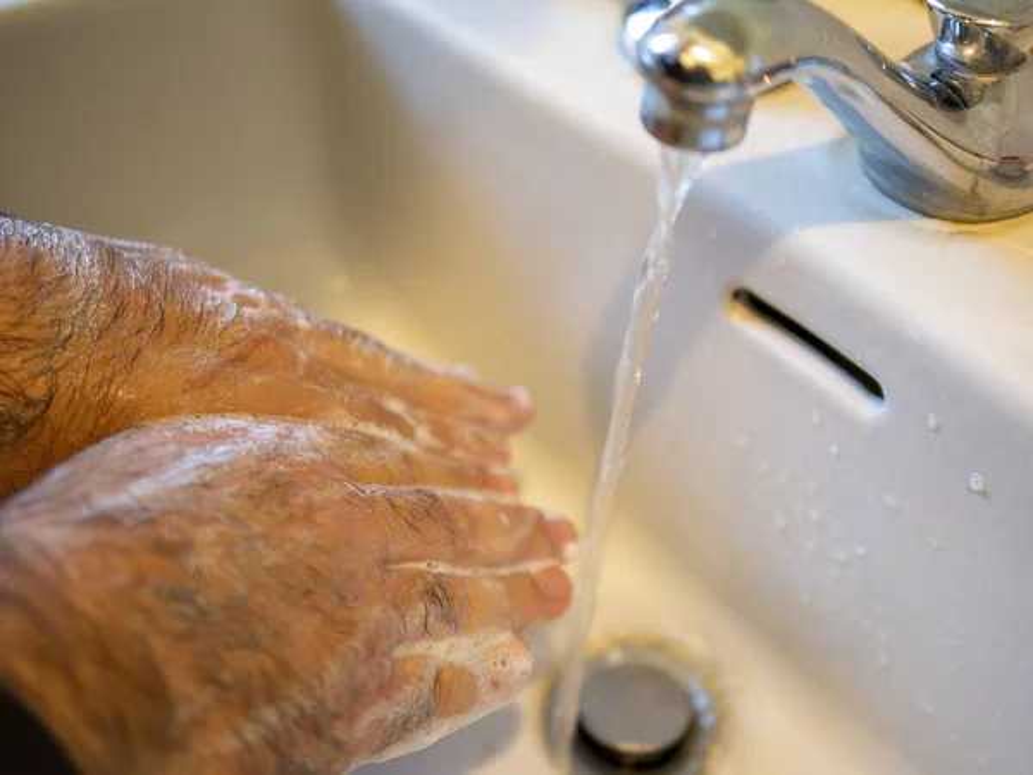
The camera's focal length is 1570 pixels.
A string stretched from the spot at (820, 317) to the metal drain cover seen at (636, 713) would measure 143 mm.
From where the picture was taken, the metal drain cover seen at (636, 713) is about 496 mm away.
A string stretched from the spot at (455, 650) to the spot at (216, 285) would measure 142 mm.
